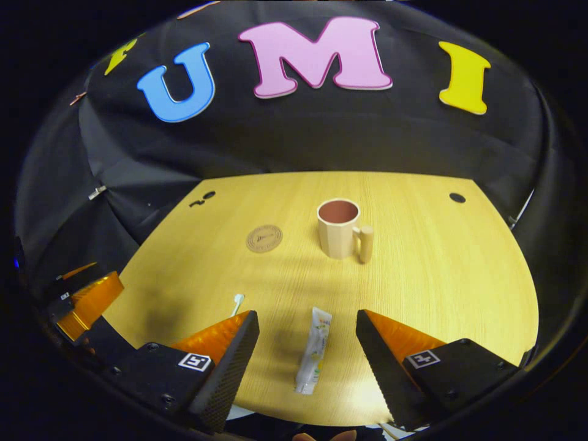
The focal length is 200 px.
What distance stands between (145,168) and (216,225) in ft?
1.902

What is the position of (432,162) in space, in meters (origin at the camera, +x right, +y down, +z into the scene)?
(0.438, -0.215, 0.493)

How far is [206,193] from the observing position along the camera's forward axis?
739 millimetres

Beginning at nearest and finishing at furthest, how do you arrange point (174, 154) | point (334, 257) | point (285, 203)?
point (334, 257) → point (285, 203) → point (174, 154)

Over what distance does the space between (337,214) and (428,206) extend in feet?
0.879

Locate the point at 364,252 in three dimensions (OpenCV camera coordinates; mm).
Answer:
(124, 62, 327)

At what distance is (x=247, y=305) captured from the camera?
32.3cm

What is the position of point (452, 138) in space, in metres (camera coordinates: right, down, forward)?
(0.471, -0.290, 0.400)

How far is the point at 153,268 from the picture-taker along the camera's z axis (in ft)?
1.457

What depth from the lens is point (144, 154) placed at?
65.6 cm

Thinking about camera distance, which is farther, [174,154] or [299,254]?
[174,154]

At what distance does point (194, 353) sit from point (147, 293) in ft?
1.514

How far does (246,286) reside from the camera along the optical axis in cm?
35.8

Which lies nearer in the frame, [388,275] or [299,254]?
[388,275]

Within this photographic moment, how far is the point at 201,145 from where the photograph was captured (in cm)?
62.3

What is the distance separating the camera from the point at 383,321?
11.0 cm

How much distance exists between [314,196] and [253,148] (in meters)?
0.286

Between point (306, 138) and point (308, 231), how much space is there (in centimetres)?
32.5

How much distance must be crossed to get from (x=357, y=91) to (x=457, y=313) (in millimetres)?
590

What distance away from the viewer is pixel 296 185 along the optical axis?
0.624m

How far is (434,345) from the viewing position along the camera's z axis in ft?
0.220

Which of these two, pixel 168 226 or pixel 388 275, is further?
pixel 168 226

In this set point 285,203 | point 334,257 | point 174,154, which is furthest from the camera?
point 174,154
